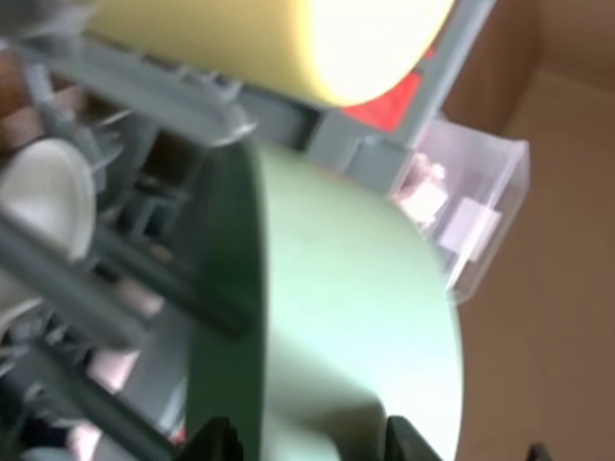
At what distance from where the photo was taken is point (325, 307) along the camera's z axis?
10.3 centimetres

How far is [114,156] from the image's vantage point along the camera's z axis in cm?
20.3

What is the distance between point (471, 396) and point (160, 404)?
34.81 inches

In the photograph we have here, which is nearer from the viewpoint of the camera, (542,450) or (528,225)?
(542,450)

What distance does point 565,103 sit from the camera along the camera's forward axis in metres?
1.014

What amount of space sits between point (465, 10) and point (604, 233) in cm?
88.3

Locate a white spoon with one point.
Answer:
(25, 223)

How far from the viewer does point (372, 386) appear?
10.1 centimetres

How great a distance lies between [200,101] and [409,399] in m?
0.079

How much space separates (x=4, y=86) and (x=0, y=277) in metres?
0.056

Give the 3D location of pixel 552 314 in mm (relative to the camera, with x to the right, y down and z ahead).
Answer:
(442, 152, 971)

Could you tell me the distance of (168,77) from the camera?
12.9 cm

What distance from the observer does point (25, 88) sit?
16.2cm

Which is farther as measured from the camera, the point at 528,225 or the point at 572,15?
the point at 528,225

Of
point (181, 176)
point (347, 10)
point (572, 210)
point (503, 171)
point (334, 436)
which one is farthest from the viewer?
point (572, 210)

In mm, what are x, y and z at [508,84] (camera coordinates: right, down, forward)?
(332, -240, 900)

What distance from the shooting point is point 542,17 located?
87.2cm

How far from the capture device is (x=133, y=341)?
5.14 inches
